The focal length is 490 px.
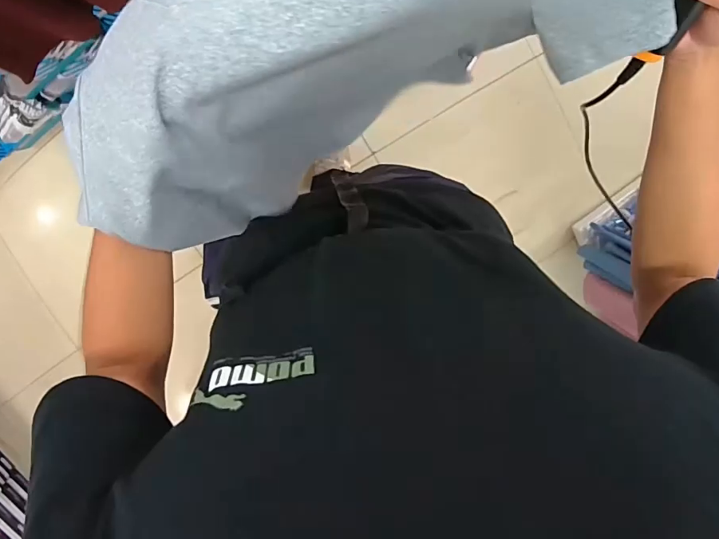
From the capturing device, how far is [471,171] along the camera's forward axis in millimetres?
1454

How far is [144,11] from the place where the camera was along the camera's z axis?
10.49 inches

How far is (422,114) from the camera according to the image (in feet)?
4.148

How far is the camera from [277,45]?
0.854 ft

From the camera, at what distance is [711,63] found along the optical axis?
268 millimetres

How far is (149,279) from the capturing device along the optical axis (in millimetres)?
368

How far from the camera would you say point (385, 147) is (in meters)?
1.318

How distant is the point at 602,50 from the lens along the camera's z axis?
0.273 metres

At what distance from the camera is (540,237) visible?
1.472 metres

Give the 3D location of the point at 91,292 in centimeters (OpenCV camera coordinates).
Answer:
(-21.6, 2.4, 35.3)
